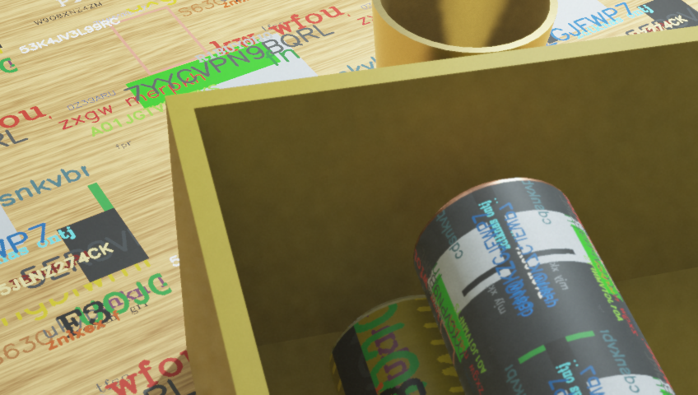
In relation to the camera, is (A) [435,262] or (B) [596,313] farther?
(A) [435,262]

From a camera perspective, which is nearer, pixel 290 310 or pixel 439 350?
pixel 439 350

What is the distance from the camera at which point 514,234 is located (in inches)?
13.32

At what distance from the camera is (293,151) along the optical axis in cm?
37.0

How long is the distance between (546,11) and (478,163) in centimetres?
8.5

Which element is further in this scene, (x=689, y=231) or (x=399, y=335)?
(x=689, y=231)

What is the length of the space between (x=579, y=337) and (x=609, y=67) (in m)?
0.107

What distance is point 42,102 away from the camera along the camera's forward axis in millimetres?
532

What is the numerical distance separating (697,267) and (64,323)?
24.9 centimetres

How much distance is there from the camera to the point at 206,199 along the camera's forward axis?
1.052ft

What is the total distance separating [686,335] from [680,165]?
68 mm

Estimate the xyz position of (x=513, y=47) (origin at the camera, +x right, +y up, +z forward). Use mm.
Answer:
(59, 54, 423)

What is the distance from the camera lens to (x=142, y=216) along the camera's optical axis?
483 mm

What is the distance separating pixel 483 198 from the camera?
35.0 cm

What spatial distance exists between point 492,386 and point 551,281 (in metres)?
0.034

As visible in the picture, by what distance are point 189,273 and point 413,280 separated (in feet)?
0.328

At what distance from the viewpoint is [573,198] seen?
1.384 feet

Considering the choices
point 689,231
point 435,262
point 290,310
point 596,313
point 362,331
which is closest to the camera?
point 596,313

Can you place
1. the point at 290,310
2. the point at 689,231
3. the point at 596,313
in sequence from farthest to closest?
the point at 689,231, the point at 290,310, the point at 596,313

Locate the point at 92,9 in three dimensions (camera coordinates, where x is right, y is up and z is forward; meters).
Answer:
(-0.127, 0.093, 0.584)

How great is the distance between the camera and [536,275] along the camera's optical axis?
328 millimetres

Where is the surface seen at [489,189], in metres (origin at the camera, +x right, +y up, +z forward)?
(0.042, 0.002, 0.351)

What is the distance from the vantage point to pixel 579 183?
41.7 cm
